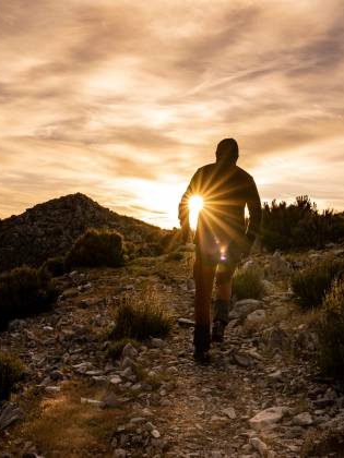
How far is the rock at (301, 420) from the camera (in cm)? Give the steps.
Opposite edges: (292, 419), (314, 419)
Real size ≈ 21.7 cm
Size in pixels = 314 - 292 = 22 px
Focal length ≈ 480 px
Distance from the camera = focal length × real size / size in pixels = 480 × 21.7 / 22 = 473.5 cm
